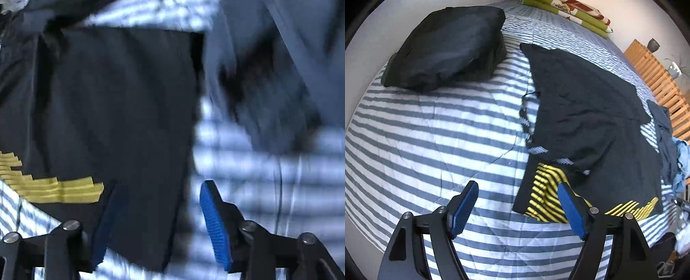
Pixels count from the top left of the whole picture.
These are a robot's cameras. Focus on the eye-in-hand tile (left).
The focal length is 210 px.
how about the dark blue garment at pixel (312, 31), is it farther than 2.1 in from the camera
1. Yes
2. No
1
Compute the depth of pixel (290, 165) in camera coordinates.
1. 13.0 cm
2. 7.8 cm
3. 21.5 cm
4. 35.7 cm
1
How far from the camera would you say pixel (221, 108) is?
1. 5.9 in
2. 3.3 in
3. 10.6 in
1
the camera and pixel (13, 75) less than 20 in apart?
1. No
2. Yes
2
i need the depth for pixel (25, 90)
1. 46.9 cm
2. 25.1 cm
2
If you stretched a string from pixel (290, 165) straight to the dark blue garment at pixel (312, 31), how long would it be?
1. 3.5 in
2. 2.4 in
1
